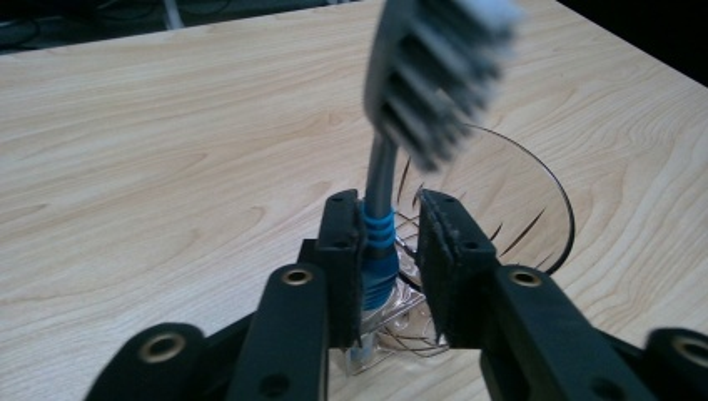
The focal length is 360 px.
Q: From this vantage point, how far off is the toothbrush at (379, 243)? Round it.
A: Around 4 inches.
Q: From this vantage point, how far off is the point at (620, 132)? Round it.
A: Around 13 inches.
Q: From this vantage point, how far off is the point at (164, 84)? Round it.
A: Around 12 inches.
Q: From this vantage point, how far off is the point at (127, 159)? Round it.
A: Around 10 inches.
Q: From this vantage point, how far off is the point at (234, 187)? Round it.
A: Around 10 inches.
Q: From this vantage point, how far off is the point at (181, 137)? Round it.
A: Around 11 inches.
